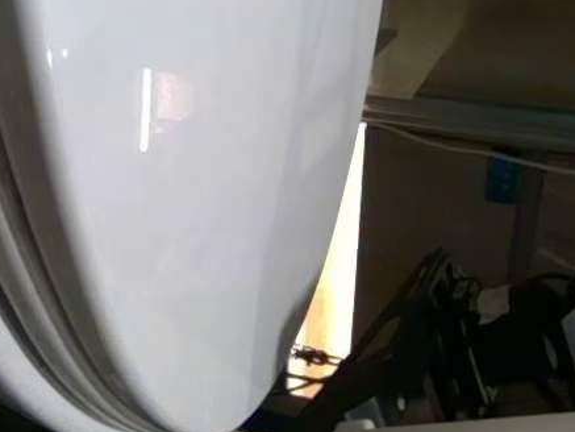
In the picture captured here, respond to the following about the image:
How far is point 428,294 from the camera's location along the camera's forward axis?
754 millimetres

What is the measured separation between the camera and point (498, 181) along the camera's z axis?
4.358ft

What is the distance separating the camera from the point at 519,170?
51.68 inches

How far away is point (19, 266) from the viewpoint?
217 mm

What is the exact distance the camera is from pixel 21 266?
217mm

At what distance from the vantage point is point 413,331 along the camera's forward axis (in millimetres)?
701

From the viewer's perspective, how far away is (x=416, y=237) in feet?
4.606

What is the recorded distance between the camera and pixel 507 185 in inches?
52.23

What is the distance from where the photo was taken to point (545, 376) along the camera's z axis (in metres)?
0.702
